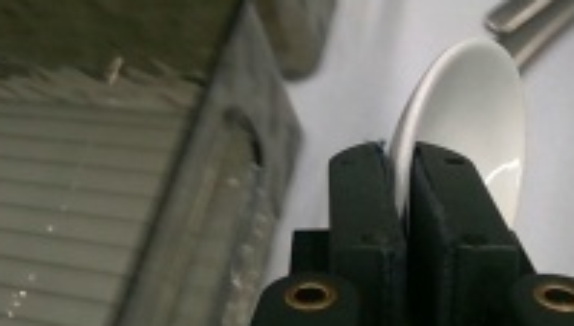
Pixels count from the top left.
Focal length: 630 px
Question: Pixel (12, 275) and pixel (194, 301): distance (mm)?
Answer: about 99 mm

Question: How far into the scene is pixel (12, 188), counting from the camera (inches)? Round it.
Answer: about 10 in

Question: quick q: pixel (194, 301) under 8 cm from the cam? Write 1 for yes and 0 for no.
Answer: 0

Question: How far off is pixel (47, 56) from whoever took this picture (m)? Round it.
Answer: about 0.25 m

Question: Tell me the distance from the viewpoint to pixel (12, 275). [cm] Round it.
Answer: about 24 cm

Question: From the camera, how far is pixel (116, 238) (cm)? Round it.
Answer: about 23 cm

